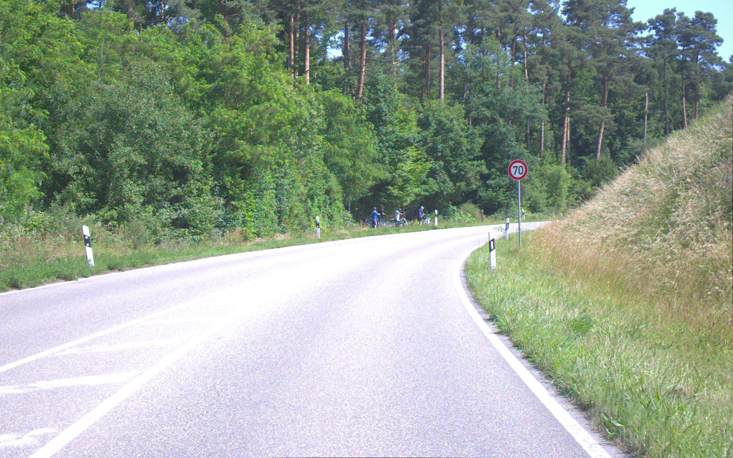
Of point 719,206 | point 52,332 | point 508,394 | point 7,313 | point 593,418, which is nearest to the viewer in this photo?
point 593,418

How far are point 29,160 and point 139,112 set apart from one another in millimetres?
6083

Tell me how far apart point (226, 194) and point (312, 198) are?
11.9 m

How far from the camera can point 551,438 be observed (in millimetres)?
8793

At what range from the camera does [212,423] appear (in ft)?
30.1

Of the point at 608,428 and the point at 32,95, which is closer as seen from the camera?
the point at 608,428

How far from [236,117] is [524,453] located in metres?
46.3

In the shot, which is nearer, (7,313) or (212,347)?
(212,347)

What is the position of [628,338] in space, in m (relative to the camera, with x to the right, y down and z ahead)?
(2.88, 1.23, 14.24)

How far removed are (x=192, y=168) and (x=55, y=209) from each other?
21.5 feet

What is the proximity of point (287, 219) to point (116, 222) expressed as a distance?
17246 millimetres

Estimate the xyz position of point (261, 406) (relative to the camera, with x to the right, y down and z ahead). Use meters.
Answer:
(-0.78, 1.38, 9.99)

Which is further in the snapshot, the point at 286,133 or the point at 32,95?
the point at 286,133

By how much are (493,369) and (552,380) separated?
993 millimetres

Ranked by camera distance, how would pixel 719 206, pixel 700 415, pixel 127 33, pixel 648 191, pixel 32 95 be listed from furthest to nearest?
pixel 127 33
pixel 32 95
pixel 648 191
pixel 719 206
pixel 700 415

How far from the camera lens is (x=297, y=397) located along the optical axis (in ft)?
34.7

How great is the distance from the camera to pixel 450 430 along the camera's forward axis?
8886mm

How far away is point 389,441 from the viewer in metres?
8.56

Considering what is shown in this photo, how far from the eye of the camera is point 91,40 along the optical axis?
5687 cm

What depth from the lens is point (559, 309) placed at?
56.6 ft

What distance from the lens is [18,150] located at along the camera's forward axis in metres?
36.9

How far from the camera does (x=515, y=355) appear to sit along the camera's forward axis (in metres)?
13.7

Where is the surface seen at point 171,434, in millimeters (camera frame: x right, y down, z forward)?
(-1276, 1387, 8674)
